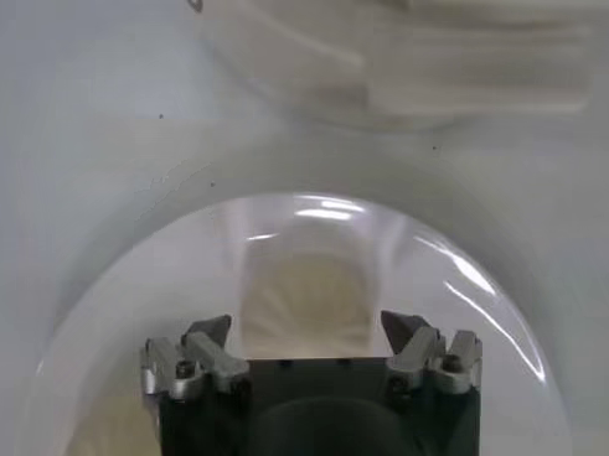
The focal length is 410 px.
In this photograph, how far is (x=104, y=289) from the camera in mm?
238

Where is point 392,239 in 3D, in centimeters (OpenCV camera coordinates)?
(5.5, 0.7, 25.7)

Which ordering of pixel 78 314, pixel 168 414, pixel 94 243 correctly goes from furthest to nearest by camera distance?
pixel 94 243 > pixel 78 314 > pixel 168 414

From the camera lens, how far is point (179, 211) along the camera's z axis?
0.271 m

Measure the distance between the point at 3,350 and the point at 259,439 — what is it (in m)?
0.222

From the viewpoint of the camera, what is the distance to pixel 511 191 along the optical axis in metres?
0.288

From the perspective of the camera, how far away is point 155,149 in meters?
0.277

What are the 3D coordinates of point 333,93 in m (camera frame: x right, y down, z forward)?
(0.020, -0.094, 0.287)

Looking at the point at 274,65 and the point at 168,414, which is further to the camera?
the point at 274,65

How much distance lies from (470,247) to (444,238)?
0.033 m

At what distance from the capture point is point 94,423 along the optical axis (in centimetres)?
23.5

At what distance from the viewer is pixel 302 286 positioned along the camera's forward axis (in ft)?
0.847

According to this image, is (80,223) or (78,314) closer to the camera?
(78,314)

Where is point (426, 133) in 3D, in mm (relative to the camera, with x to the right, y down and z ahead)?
(86, -67, 291)

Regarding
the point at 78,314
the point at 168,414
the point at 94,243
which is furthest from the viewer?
the point at 94,243

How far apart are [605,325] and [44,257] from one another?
37.8 cm

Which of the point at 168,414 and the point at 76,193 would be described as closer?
the point at 168,414

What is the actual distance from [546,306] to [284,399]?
8.65 inches

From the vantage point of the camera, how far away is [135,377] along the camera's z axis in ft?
0.800

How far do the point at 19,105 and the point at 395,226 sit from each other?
266 mm

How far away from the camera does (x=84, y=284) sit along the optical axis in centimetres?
26.1

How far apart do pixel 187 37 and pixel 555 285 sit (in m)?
0.309

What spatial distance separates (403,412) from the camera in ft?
0.443
